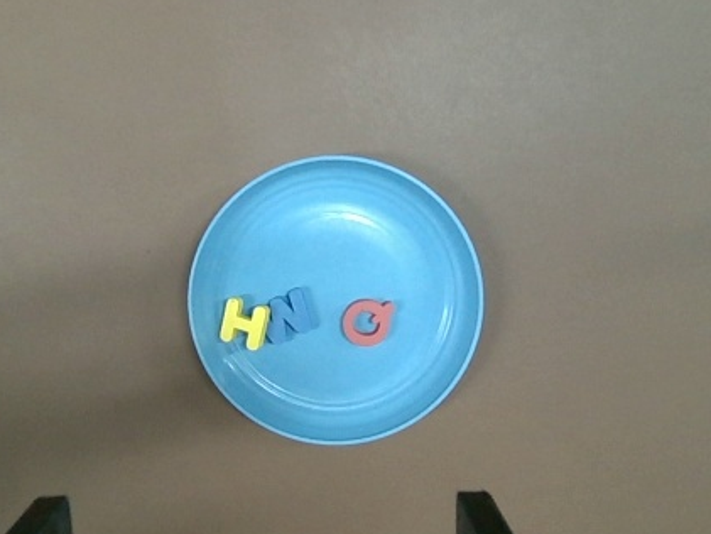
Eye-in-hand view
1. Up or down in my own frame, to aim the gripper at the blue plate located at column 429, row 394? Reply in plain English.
Move the gripper down.
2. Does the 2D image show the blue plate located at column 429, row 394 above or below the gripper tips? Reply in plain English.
The blue plate located at column 429, row 394 appears above the gripper tips in the 2D image.
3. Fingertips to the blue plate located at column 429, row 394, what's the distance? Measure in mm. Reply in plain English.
It measures 303 mm.
